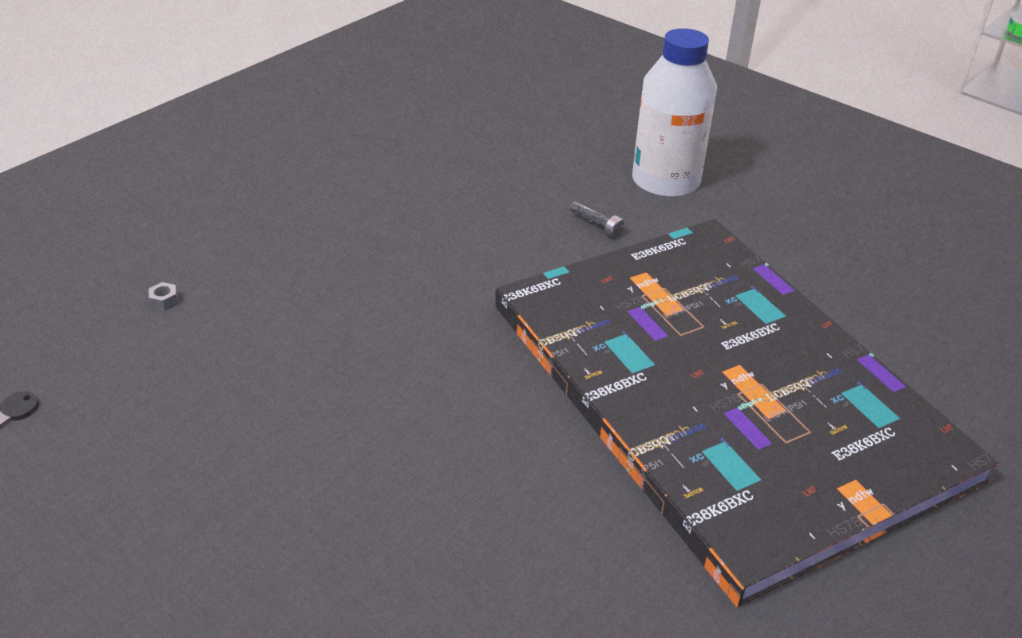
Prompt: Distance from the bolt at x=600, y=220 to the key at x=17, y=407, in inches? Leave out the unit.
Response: 15.0

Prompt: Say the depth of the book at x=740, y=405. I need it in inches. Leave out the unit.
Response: 22.4

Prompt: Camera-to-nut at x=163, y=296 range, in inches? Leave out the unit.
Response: 25.1

